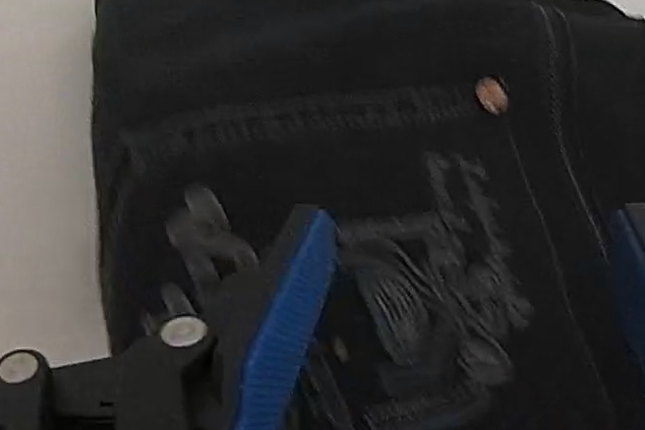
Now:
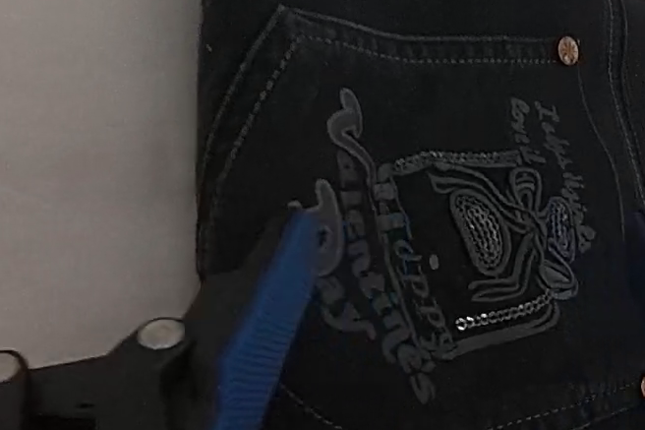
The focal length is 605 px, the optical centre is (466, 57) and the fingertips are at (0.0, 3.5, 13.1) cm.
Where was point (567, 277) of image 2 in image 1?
[498, 358]
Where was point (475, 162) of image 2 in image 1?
[386, 231]
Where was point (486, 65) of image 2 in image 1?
[390, 127]
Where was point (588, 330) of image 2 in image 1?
[524, 414]
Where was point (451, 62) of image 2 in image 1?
[349, 131]
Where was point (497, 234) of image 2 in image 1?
[411, 313]
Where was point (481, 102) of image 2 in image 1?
[387, 168]
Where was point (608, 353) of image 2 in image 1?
out of view
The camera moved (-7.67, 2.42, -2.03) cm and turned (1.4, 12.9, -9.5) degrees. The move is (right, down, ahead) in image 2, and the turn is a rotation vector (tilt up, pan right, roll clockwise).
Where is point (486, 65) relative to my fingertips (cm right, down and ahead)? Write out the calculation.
Match in image 1: (390, 127)
Lens distortion: small
Without the rotation = (390, 127) rotated by (-1.4, -12.9, 9.5) degrees = (232, 120)
Disparity in x = 232 − 486 = -254 px
Pixels from centre = 232 − 466 = -234 px
Depth = (focal length × move right − pixels from centre × move ahead) / disparity = (605 × (-7.67) − (-234) × (-2.03)) / (-254) = (-4640.35 − 475.02) / (-254) = -5115.37 / (-254) = 20.1 cm
Right of the camera = (x − centre x) × depth / focal length = (486 − 466) × 20.1 / 605 = 0.7 cm
Down from the camera = (y − centre y) × depth / focal length = (65 − 57) × 20.1 / 605 = 0.3 cm
Offset = (right, down, depth) − fingertips = (0.7, 0.3, 20.1) − (0.0, 3.5, 13.1) = (0.7, -3.2, 7.0) cm
If I closed now, would that point be between the fingertips? no
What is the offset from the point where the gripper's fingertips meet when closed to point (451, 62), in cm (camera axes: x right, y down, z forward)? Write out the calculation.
Match in image 1: (349, 131)
Lens distortion: small
Without the rotation = (349, 131) rotated by (-1.4, -12.9, 9.5) degrees = (185, 118)
Disparity in x = 185 − 451 = -266 px
Pixels from centre = 185 − 466 = -281 px
Depth = (focal length × move right − pixels from centre × move ahead) / disparity = (605 × (-7.67) − (-281) × (-2.03)) / (-266) = (-4640.35 − 570.43) / (-266) = -5210.78 / (-266) = 19.6 cm
Right of the camera = (x − centre x) × depth / focal length = (451 − 466) × 19.6 / 605 = -0.5 cm
Down from the camera = (y − centre y) × depth / focal length = (62 − 57) × 19.6 / 605 = 0.2 cm
Offset = (right, down, depth) − fingertips = (-0.5, 0.2, 19.6) − (0.0, 3.5, 13.1) = (-0.5, -3.3, 6.5) cm
If I closed now, would that point be between the fingertips? no
